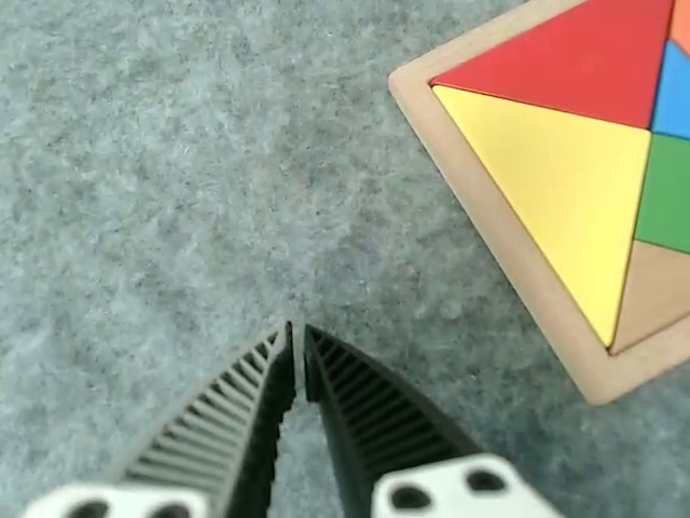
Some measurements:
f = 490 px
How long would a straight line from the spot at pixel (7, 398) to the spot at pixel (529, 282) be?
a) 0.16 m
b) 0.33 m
a
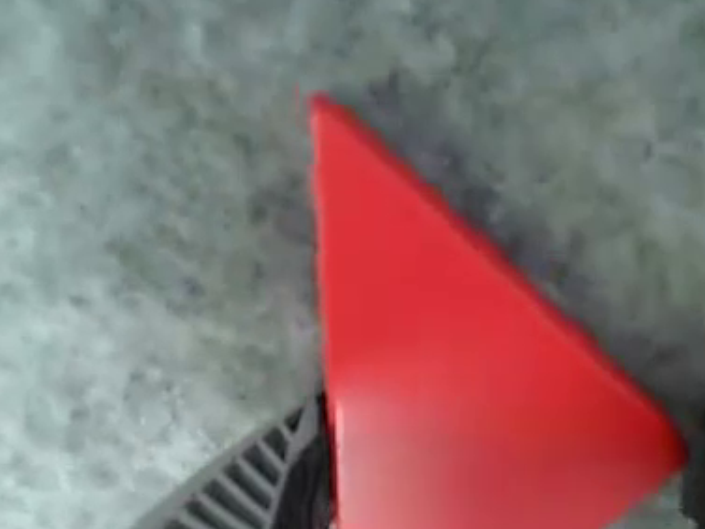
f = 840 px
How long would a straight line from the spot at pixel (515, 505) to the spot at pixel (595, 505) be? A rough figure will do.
0.01 m.
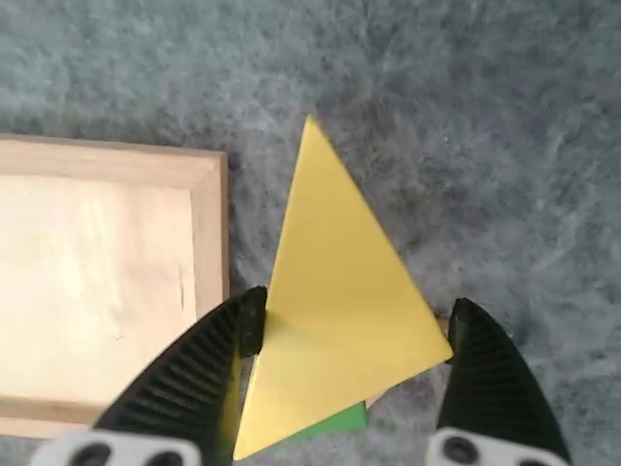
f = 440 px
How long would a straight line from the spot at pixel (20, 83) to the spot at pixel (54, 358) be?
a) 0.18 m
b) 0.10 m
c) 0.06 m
b
